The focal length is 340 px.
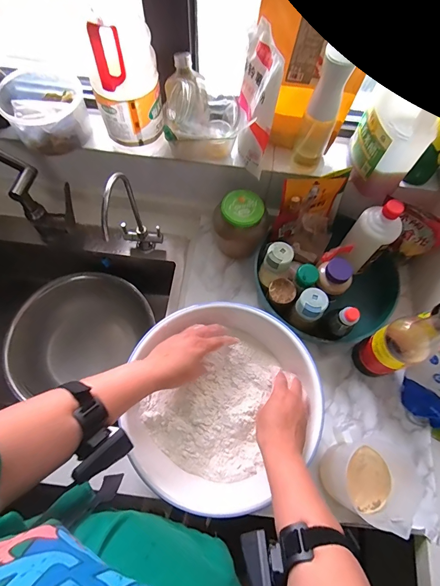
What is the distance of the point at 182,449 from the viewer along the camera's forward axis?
56.8cm

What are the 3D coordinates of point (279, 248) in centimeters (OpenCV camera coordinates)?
(10.9, -8.2, 61.6)

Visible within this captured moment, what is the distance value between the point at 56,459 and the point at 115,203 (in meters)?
0.638

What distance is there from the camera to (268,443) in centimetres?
46.3

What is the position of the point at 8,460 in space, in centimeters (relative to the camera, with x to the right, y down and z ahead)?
(-19.8, 15.7, 31.4)

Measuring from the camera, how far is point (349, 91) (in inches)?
22.66

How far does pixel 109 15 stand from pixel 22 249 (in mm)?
721

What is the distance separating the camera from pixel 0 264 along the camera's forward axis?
972 mm

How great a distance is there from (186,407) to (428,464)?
45.7 cm

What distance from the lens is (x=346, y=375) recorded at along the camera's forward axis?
0.667m

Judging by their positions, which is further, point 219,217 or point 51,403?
point 219,217

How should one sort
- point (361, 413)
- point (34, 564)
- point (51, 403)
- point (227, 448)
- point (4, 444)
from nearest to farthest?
1. point (34, 564)
2. point (4, 444)
3. point (51, 403)
4. point (227, 448)
5. point (361, 413)

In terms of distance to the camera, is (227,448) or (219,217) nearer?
(227,448)

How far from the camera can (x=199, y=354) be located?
52.9 cm

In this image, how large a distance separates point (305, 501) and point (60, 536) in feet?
0.871

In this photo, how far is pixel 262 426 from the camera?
19.23 inches

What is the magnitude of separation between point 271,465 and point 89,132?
66.8 cm

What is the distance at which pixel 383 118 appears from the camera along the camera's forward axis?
53.2cm

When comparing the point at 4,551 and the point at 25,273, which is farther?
the point at 25,273

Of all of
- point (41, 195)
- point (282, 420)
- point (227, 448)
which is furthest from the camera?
point (41, 195)

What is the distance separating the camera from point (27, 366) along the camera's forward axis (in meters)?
0.794

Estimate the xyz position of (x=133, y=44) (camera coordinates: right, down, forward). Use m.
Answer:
(-0.130, -0.372, 0.501)

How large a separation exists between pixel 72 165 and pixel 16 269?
0.428 m
